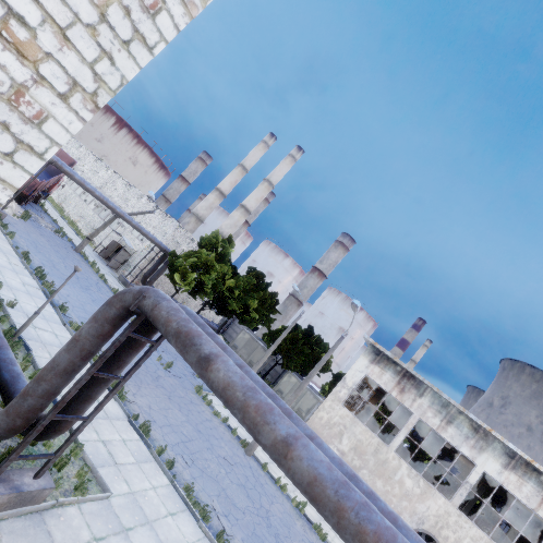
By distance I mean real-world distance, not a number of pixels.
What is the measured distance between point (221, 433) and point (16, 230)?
18.8m

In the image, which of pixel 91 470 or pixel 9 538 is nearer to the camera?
pixel 9 538

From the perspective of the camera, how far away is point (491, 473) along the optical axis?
18.9 metres

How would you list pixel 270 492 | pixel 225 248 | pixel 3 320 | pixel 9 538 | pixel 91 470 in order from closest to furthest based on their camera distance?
pixel 9 538, pixel 91 470, pixel 3 320, pixel 270 492, pixel 225 248

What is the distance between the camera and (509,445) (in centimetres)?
1884

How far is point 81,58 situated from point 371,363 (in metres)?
22.9

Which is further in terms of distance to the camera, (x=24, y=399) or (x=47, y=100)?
(x=24, y=399)

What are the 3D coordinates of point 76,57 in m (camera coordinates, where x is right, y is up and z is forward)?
(-2.30, 2.53, 4.27)

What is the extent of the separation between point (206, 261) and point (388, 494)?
22.4 meters

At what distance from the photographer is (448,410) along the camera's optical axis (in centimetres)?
2082

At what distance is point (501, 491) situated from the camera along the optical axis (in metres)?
29.9

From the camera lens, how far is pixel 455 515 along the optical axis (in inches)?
735

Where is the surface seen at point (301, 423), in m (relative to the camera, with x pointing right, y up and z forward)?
(0.54, -2.69, 6.07)

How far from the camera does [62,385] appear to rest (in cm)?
700

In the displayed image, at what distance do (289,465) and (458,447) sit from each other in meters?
20.0

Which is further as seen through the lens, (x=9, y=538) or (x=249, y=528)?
(x=249, y=528)

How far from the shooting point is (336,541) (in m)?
18.0

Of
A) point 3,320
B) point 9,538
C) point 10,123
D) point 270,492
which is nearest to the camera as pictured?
point 10,123

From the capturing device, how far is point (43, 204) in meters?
36.6

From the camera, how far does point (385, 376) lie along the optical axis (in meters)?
22.8

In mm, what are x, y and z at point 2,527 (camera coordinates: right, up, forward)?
(-5185, -4956, 6763)

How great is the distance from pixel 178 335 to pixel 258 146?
63155 mm

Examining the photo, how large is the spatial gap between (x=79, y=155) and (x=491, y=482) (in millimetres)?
59076
